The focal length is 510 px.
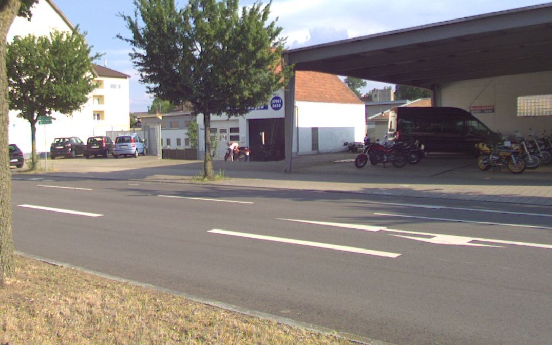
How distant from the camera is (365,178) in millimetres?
18610

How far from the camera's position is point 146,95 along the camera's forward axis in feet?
67.1

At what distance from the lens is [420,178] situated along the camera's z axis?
18.3 meters

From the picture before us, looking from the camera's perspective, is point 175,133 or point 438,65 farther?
point 175,133

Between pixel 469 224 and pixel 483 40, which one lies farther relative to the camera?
pixel 483 40

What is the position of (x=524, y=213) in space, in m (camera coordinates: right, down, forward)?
(4.69, 0.74, 10.90)

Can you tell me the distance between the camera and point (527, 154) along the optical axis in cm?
2094

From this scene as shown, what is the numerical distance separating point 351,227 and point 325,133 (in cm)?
2707

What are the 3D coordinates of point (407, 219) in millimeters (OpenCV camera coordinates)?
(2357, 822, 10026)

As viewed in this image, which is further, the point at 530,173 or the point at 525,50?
the point at 525,50

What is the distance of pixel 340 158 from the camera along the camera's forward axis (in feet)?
101

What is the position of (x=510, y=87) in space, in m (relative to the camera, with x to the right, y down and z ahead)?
(14.67, -5.34, 35.31)

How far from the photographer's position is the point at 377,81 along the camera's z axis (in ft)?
94.5

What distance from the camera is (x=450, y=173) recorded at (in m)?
20.3

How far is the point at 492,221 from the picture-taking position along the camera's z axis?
9983mm

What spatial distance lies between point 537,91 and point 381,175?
19962mm

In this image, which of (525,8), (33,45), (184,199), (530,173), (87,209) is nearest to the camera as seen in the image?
(87,209)

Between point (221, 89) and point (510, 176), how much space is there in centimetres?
996

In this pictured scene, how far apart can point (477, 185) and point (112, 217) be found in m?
10.9

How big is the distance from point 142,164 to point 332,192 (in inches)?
710

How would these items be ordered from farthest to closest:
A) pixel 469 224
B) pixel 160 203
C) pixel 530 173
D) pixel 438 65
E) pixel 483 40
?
pixel 438 65 > pixel 483 40 > pixel 530 173 > pixel 160 203 > pixel 469 224

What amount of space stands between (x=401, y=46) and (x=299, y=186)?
6.11 meters

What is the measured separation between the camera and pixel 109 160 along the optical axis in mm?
33841
